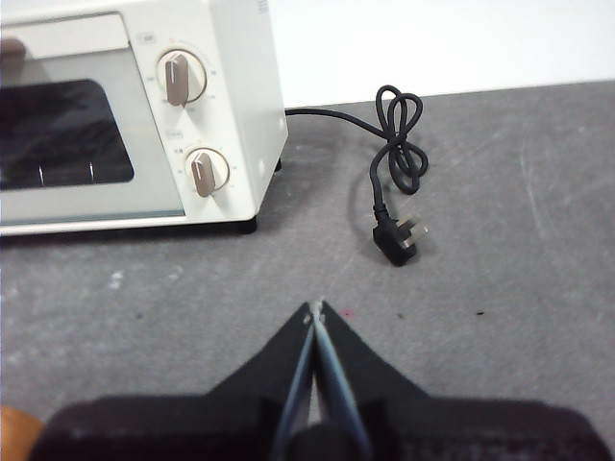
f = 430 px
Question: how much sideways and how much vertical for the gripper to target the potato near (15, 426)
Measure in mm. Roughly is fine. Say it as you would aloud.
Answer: left by one hundred thirty-nine millimetres / down by eighty-five millimetres

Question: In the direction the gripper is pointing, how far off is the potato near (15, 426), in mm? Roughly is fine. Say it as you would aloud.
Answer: thirty-eight millimetres

